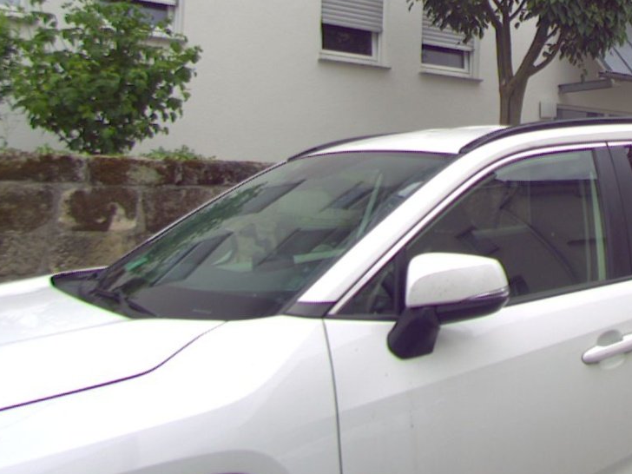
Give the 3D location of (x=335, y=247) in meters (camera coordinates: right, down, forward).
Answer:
(0.10, 0.05, 3.87)

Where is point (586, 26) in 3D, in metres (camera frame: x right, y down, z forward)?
(2.51, -1.88, 7.64)

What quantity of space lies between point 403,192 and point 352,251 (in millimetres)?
1448

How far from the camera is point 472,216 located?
12.0 feet

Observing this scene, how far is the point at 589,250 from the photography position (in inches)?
159

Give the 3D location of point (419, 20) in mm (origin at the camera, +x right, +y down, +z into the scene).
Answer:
(1197, -2403, 9788)

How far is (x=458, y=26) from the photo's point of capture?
8.66 meters

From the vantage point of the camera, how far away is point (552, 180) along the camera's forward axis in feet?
9.73

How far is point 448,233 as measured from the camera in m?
3.69

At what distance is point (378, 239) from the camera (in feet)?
12.8

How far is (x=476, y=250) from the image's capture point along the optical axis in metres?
4.00

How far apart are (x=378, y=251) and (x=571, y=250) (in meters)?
1.01

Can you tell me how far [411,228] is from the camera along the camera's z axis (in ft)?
12.8

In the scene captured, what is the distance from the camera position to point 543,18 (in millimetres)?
7624
